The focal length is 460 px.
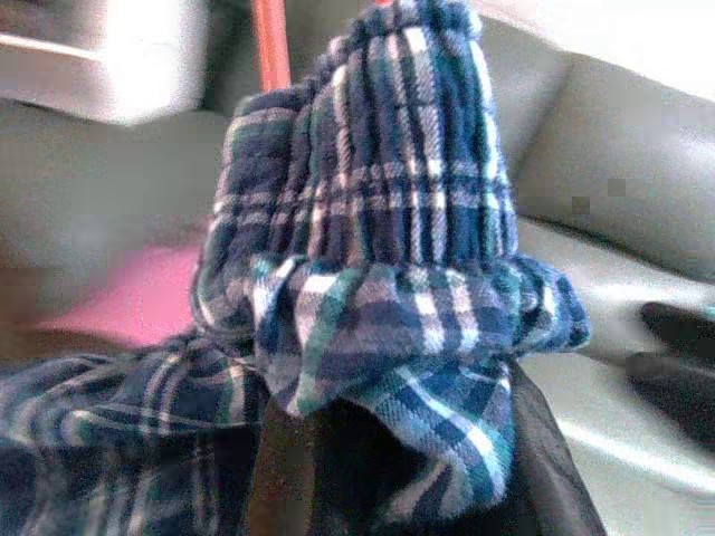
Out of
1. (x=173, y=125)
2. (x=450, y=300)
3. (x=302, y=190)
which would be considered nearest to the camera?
(x=450, y=300)

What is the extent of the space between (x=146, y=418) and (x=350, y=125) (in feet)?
0.213

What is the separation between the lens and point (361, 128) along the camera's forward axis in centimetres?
7.1

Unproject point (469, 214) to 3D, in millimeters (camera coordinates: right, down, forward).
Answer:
(16, -8, 69)

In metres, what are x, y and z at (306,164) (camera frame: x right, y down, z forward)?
(-0.010, -0.019, 0.084)

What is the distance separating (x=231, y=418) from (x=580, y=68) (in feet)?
3.451

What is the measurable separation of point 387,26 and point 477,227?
3.4 centimetres

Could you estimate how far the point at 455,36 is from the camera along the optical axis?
0.068 meters

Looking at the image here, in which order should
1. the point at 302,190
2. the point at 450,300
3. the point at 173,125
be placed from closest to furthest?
the point at 450,300 → the point at 302,190 → the point at 173,125

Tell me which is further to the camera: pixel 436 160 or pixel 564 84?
pixel 564 84

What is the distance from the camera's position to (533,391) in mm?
80

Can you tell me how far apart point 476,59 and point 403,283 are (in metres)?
0.037

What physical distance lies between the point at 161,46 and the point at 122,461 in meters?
0.875

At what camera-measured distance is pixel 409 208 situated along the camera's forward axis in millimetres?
67

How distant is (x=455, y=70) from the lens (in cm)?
6.9

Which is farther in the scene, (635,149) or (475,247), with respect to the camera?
(635,149)

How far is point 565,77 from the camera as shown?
92.7 cm

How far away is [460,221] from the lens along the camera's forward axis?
68 mm

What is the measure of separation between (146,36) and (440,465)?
2.843ft

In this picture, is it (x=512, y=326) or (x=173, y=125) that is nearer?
(x=512, y=326)

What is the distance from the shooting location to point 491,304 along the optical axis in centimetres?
6.2

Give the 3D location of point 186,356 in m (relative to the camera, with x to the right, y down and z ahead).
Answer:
(-0.035, 0.018, 0.089)

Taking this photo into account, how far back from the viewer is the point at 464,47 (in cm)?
6.9
